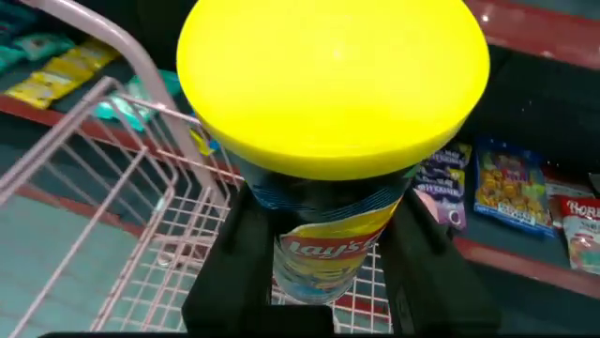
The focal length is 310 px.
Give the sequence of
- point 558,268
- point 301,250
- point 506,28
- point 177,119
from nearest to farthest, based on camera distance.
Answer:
point 301,250 < point 506,28 < point 177,119 < point 558,268

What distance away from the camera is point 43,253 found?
39.98 inches

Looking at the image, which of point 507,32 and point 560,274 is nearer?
point 507,32

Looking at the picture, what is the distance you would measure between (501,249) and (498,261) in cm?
2.7

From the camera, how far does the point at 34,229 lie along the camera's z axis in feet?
3.500

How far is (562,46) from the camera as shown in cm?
30.0

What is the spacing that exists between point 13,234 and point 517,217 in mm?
1510

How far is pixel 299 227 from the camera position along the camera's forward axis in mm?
76

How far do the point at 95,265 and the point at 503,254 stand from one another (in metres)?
1.143

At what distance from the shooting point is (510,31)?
0.304 meters

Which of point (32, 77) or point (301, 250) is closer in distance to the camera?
point (301, 250)

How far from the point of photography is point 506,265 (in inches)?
23.90

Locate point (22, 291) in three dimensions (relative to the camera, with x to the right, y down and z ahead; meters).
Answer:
(-0.868, 0.368, 0.942)

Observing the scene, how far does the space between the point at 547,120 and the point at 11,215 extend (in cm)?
168.0

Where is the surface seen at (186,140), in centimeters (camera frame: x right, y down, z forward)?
(-15.7, -4.6, 41.7)

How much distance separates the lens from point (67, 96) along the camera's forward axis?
71.9 centimetres

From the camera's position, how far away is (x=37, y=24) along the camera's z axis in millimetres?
788
